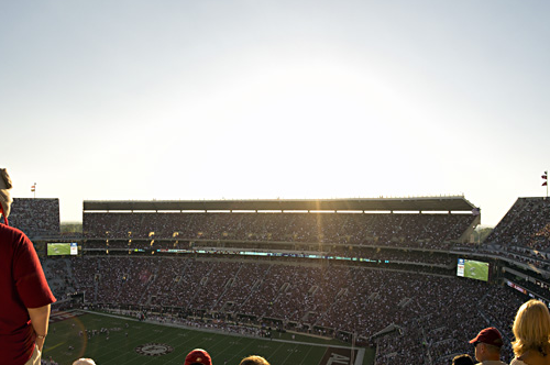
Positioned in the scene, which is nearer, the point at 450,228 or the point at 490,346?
the point at 490,346

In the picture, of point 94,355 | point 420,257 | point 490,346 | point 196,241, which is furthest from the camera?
point 196,241

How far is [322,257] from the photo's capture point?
49.3m

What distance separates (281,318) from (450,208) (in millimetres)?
24071

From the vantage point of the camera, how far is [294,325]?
38.2m

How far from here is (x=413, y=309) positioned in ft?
125

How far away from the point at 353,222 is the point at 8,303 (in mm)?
53075

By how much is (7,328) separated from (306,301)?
41621mm

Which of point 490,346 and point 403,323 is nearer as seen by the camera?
point 490,346

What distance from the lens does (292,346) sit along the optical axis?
32770 millimetres

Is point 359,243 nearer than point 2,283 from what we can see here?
No

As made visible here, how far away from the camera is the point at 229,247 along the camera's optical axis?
179 ft

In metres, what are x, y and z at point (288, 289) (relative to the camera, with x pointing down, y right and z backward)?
(11.84, 1.07, -44.74)

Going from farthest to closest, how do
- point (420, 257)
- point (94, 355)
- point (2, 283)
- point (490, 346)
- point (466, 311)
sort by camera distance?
point (420, 257) → point (466, 311) → point (94, 355) → point (490, 346) → point (2, 283)

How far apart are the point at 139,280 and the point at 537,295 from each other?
40.2 meters

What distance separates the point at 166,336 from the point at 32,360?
1369 inches

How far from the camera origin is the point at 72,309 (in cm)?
4347

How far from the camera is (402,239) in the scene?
4860cm

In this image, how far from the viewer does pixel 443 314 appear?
3540 cm

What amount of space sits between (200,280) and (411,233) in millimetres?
24485

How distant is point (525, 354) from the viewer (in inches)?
152

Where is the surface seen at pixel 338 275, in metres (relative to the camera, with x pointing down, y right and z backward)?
(10.51, 6.36, -46.61)

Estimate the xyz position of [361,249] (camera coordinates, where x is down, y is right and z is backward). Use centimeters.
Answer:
(786, 899, -4856)
